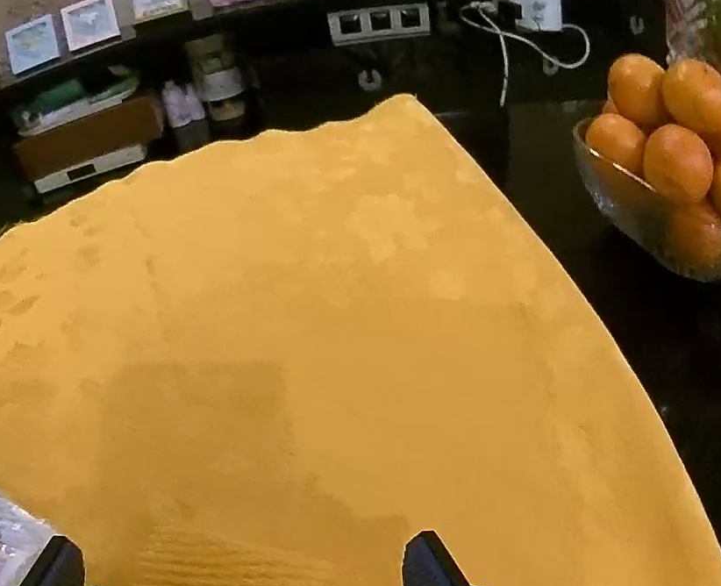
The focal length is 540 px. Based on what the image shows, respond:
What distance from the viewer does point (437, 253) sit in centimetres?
35.4

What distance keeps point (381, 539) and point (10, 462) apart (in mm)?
206

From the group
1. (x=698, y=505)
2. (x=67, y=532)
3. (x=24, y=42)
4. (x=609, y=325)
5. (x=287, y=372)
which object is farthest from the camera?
(x=24, y=42)

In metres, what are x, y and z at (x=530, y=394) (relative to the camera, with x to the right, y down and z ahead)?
(0.086, 0.046, 0.258)

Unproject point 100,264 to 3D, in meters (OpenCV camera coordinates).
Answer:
(-0.197, -0.028, 0.384)

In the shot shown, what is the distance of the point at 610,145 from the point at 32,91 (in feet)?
3.994

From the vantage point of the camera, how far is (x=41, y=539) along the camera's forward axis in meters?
0.190

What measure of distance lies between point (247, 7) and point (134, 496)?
3.642ft

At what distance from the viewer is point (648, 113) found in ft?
0.990

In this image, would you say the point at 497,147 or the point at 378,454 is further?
the point at 497,147

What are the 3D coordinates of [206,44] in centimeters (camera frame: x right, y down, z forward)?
(-34.4, -64.2, 122.7)

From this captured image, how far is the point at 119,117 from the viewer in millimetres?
1159

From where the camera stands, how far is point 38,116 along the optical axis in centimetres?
110.5

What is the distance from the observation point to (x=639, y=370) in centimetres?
27.8

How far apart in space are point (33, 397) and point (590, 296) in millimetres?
353

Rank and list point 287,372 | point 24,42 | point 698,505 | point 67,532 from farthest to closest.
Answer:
point 24,42 > point 287,372 > point 67,532 > point 698,505

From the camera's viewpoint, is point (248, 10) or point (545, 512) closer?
point (545, 512)

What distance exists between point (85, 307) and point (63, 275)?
0.058 m

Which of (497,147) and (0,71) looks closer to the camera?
(497,147)

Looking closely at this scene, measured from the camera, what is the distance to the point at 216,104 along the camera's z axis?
1361 mm

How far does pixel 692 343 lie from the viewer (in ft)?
0.960

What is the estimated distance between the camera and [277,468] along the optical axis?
236 mm

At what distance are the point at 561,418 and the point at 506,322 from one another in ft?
0.227
